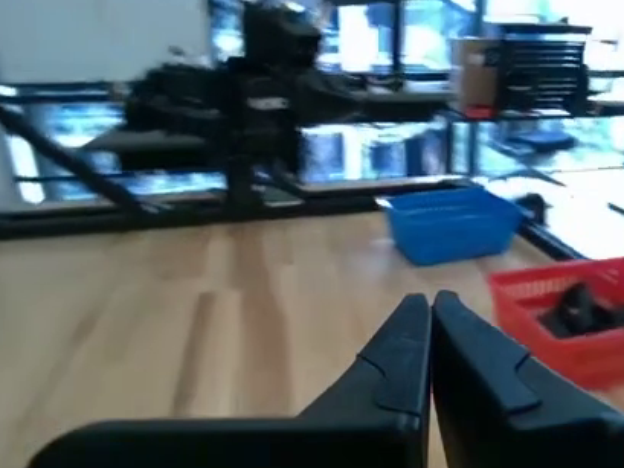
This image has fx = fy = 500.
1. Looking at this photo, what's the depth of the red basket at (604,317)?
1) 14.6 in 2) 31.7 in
1)
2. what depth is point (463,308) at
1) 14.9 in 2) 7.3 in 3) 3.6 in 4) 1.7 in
3)
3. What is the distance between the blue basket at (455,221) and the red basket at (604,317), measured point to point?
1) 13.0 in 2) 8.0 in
2)
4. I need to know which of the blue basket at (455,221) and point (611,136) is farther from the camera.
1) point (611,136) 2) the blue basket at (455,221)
1)
